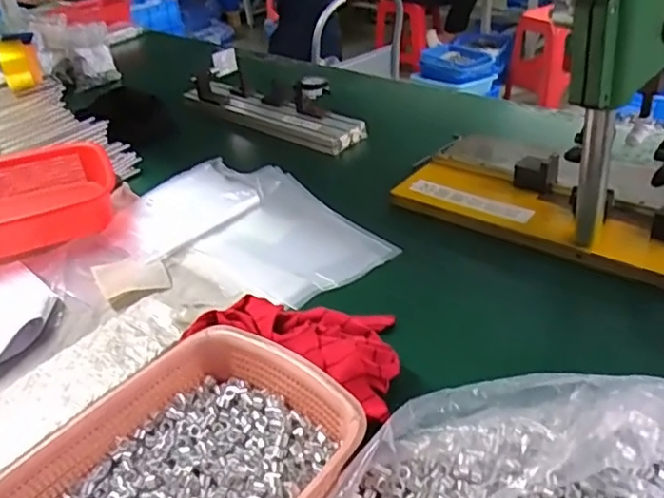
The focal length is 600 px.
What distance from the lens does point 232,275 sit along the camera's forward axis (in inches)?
33.04

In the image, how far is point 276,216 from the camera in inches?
36.62

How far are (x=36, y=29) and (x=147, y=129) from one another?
0.600m

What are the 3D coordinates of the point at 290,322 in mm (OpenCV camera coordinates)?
(-47, 83, 675)

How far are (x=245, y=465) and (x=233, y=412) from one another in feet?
0.199

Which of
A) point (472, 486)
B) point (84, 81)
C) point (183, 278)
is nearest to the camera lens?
point (472, 486)

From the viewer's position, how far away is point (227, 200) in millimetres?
950

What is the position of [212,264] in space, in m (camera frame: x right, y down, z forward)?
(-0.169, 0.022, 0.853)

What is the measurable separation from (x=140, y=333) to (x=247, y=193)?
35.3 centimetres

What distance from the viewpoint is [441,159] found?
989 mm

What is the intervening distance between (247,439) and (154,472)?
85mm

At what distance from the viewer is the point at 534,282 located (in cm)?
82.2

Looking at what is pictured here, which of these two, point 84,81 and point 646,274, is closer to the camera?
point 646,274

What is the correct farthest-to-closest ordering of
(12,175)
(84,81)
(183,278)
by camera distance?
(84,81) > (12,175) > (183,278)

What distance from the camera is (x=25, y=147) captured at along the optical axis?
1.113 meters

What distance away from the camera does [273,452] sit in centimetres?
53.9

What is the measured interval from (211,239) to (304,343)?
0.331 meters

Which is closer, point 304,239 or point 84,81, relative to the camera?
point 304,239

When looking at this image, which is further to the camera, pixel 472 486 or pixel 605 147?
pixel 605 147

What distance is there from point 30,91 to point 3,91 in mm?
66

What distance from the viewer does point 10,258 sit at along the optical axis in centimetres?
89.2

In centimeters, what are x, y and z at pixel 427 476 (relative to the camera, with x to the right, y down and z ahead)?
(8.0, 19.1, 50.4)

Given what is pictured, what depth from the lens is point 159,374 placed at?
1.900 ft
